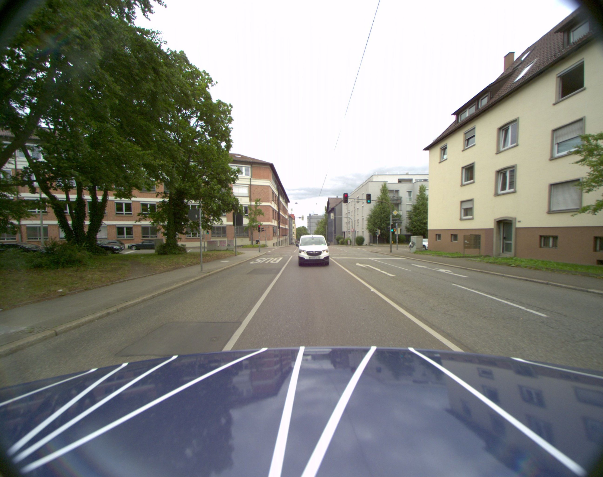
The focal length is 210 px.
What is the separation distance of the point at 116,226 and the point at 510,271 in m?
44.4

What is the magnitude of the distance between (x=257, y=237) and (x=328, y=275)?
31.8m

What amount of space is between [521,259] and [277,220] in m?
42.7

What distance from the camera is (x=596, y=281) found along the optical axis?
7.59m

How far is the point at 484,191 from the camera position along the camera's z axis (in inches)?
624

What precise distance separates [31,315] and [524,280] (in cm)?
1500

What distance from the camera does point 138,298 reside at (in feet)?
19.6

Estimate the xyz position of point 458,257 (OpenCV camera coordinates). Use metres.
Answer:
(11.85, 1.24, 16.08)

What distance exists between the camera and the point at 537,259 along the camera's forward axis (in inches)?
483

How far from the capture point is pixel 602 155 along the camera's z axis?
7.94m

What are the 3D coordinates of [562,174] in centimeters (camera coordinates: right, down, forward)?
(1359, -346, 1105)

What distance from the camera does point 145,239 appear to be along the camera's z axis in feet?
110

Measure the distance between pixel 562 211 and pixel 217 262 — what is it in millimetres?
20058

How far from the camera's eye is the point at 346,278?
347 inches

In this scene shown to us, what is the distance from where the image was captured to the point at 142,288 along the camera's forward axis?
710 cm

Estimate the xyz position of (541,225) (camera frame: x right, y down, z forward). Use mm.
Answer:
(13636, -875, 12111)

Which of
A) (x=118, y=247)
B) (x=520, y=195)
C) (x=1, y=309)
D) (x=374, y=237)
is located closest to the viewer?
(x=1, y=309)

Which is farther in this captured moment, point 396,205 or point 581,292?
point 396,205

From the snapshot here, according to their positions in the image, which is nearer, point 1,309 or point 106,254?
point 1,309

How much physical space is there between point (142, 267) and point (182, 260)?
9.74 ft

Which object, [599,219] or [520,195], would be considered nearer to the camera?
[599,219]

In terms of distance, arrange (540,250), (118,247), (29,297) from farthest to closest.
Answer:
1. (118,247)
2. (540,250)
3. (29,297)

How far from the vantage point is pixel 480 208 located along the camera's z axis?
16.2 m
